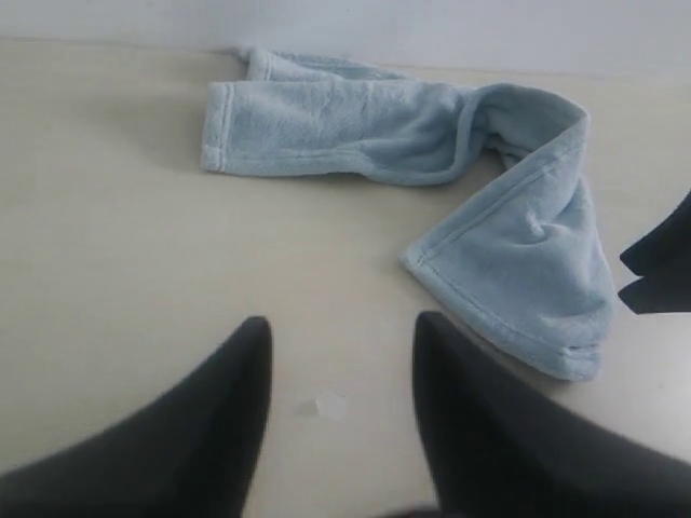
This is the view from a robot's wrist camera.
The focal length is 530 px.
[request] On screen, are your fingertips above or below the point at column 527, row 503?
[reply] above
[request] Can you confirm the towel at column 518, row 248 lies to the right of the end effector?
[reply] yes
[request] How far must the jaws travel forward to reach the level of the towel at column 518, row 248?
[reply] ~309 mm
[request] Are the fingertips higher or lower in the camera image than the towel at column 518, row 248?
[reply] lower
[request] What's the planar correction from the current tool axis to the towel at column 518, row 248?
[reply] right 143 mm and down 94 mm
